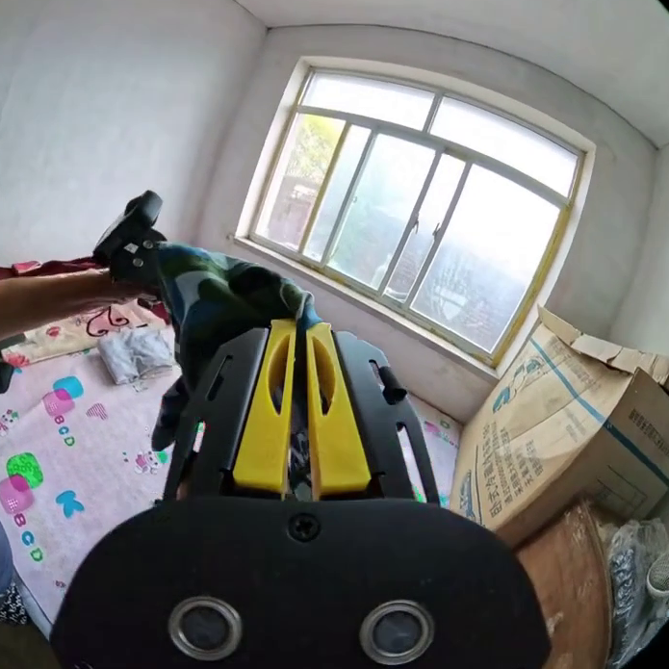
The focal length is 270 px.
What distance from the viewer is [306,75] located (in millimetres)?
2296

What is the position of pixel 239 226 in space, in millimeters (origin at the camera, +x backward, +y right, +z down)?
(-2942, -1117, -1284)

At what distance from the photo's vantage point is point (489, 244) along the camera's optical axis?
2216 millimetres

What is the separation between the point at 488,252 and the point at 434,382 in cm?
129.1

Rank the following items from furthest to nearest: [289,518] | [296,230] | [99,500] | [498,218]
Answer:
[296,230] → [498,218] → [99,500] → [289,518]

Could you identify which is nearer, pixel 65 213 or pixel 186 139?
pixel 65 213

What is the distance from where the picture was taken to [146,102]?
162.6 cm

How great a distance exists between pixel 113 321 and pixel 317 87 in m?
3.27

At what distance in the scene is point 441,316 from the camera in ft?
8.46

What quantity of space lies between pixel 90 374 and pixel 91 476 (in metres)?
0.66

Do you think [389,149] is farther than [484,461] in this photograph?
Yes

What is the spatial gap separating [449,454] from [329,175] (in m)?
2.88

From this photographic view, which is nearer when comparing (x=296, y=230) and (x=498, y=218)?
(x=498, y=218)

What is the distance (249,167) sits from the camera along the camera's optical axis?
8.764 ft

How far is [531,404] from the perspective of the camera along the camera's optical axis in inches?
50.58

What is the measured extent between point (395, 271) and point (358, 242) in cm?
49.0

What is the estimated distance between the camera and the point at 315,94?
2408 millimetres

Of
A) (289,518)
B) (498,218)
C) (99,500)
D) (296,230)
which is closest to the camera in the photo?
(289,518)

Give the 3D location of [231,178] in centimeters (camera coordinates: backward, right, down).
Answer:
(-280.0, -121.0, -189.0)

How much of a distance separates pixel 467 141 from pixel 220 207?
2871 millimetres

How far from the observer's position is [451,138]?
81.28 inches

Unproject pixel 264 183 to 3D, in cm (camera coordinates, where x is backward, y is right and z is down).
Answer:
(-285.8, -80.3, -180.0)

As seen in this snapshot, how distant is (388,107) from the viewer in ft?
7.17
